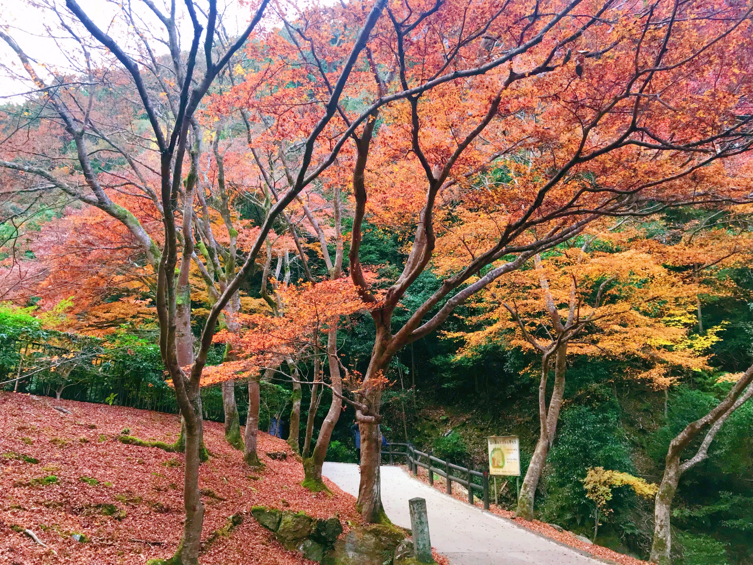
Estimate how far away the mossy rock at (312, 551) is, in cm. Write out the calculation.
Edges: (299, 544), (323, 557)
Real size ≈ 34.6 cm
Size in the image = √((323 - 299)² + (557 - 544)²) = 27 px
Focal length ≈ 450 px
Depth = focal length · real size / size in the image = 450 · 34.6 / 27 = 576.7 cm
